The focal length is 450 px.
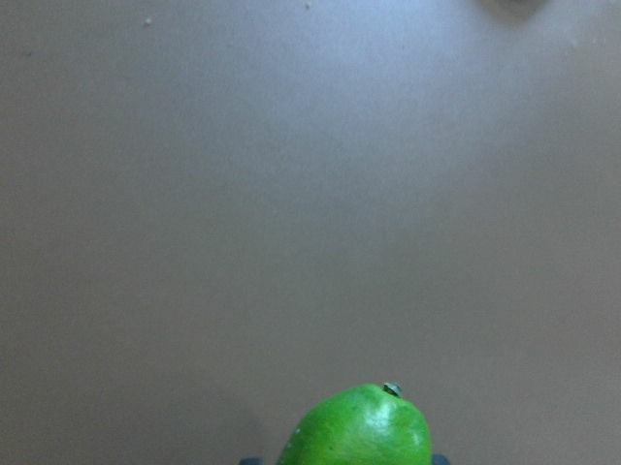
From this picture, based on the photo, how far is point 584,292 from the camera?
294 millimetres

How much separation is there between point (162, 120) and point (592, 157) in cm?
30.8

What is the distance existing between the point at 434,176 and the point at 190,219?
0.149 metres

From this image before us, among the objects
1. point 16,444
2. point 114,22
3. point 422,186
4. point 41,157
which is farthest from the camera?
point 422,186

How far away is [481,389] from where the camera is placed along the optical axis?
246 millimetres

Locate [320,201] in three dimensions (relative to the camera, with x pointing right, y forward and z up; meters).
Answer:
(0.005, 0.243, 0.018)

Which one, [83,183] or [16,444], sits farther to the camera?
[83,183]

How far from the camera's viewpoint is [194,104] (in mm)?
235

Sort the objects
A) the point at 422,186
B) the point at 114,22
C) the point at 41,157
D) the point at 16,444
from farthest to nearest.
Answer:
the point at 422,186 > the point at 114,22 > the point at 41,157 > the point at 16,444

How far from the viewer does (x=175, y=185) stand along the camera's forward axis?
219 mm

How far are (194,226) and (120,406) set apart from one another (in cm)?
8.4

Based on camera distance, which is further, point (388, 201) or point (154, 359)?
point (388, 201)

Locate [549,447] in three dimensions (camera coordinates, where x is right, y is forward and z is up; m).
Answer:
(0.134, 0.252, -0.119)

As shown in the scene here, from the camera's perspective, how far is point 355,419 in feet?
0.456

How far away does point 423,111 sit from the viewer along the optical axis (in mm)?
289

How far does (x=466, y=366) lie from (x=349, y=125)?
0.496 feet

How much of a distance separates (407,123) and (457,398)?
163 millimetres

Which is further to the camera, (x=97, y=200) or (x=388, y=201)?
(x=388, y=201)

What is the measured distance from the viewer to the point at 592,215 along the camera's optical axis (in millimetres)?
318

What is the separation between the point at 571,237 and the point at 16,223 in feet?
1.051

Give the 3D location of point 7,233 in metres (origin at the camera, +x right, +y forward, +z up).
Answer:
(-0.127, 0.188, 0.001)

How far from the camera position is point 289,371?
0.696 feet

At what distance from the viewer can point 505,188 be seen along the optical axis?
29.5 cm
